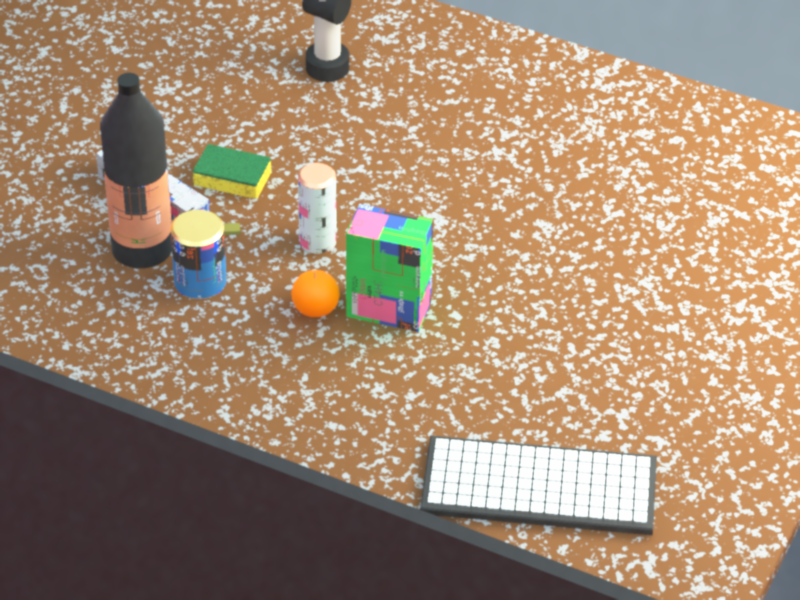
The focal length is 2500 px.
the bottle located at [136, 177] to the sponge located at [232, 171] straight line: 0.8 ft
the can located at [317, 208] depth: 11.6 ft
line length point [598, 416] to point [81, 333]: 2.4 ft
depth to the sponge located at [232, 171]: 12.0 ft
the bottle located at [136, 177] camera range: 11.3 ft
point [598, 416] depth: 11.1 ft
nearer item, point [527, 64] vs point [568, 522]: point [568, 522]
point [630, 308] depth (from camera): 11.5 ft
